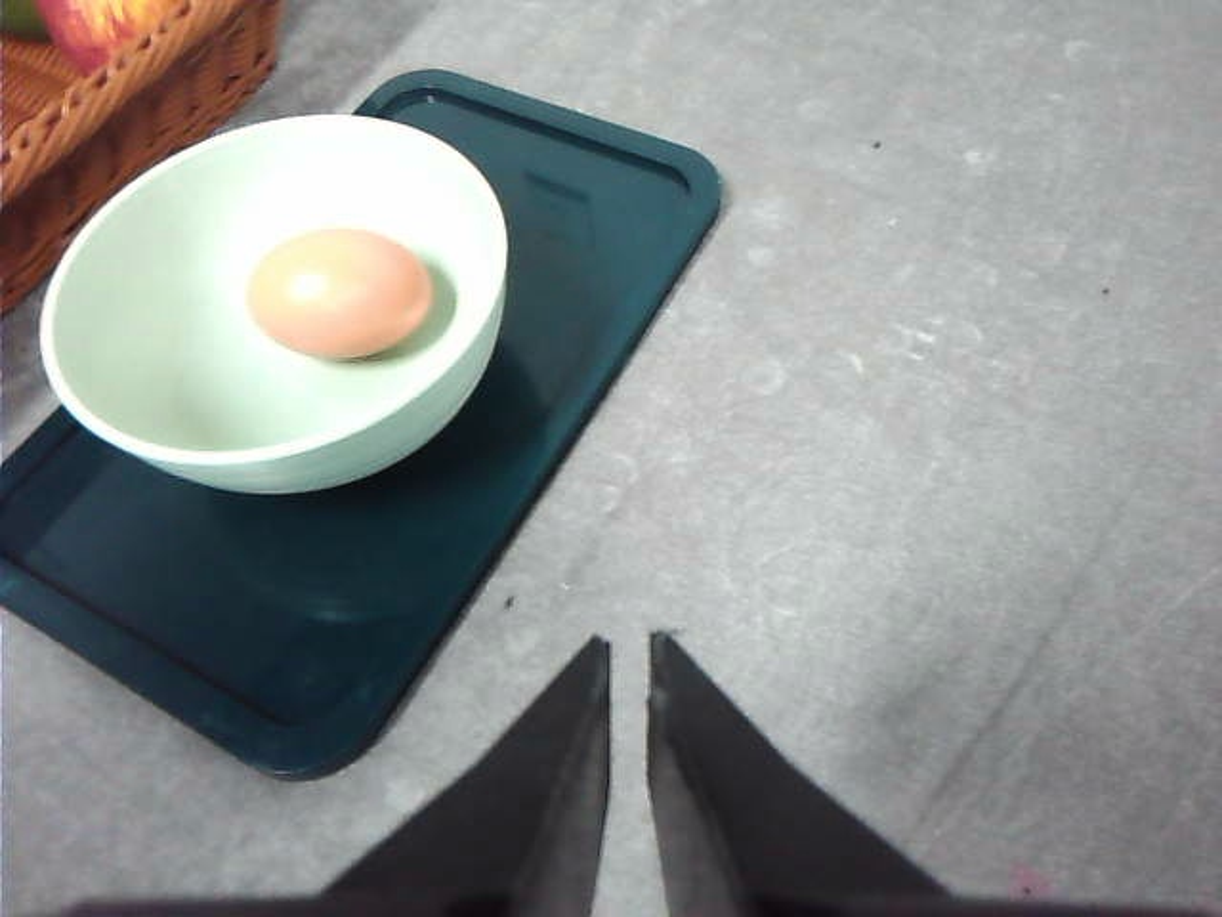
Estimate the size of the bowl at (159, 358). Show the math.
Real size ~ 12.8 cm
Edges: (44, 303), (501, 303)
Size in pixels = 501 - 44 = 457 px
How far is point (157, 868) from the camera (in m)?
0.229
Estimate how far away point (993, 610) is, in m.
0.255
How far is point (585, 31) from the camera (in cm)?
40.0
